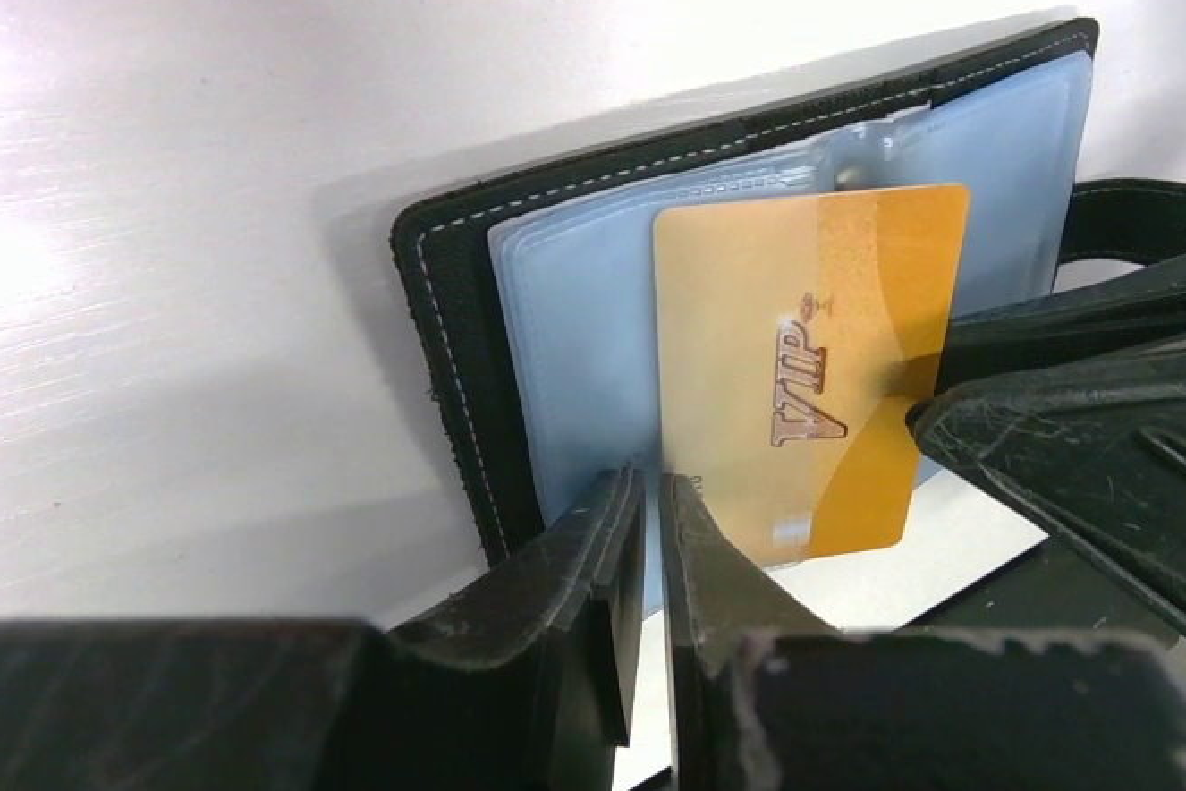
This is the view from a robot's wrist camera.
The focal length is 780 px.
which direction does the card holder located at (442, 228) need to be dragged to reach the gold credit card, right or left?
right
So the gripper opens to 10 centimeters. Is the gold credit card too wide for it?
no
